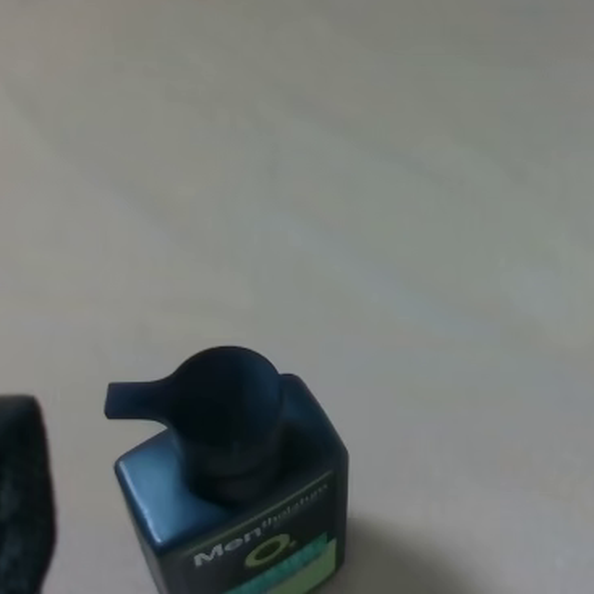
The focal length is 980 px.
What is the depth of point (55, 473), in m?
0.093
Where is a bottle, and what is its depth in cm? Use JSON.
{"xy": [232, 492], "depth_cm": 28.2}
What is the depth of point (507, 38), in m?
0.599
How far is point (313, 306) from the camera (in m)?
0.452
